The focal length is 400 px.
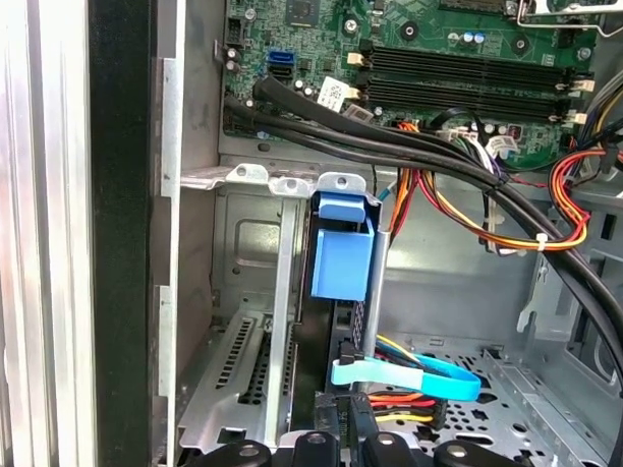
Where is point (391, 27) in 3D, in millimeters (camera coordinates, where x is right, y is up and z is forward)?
(53, 135, 264)

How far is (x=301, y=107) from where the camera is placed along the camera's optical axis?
211 mm

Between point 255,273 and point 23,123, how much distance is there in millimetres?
203

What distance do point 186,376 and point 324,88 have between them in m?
0.175

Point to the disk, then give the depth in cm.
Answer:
(343, 258), 15.3 cm

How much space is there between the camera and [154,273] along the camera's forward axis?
0.463 feet

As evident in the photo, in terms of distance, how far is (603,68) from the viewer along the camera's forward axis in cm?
27.6

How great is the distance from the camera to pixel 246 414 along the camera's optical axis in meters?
0.197

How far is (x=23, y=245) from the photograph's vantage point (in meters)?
0.135

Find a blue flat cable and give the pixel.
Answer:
[419, 376]

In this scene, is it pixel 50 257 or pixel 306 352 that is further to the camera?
pixel 306 352

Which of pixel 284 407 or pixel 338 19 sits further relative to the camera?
pixel 338 19

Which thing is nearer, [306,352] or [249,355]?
[306,352]

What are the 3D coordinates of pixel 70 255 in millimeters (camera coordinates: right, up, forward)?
(-81, -8, 135)

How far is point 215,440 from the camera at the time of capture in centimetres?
17.8

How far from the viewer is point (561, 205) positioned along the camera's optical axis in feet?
0.794

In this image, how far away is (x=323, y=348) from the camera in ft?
0.538

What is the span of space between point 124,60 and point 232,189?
179mm
